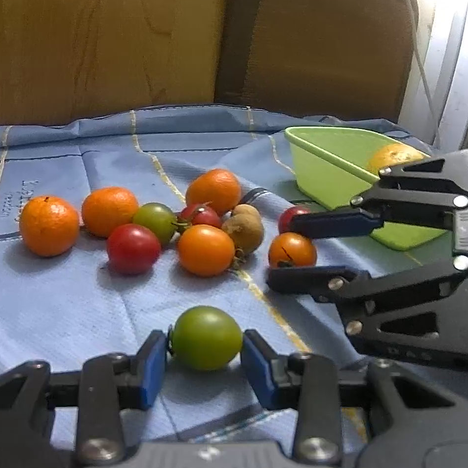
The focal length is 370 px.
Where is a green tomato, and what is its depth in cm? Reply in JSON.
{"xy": [206, 338], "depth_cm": 14.2}
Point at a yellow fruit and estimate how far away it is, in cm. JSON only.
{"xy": [393, 153], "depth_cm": 32.4}
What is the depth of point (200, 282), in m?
0.216
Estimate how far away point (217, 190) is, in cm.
25.3
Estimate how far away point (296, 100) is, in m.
0.514
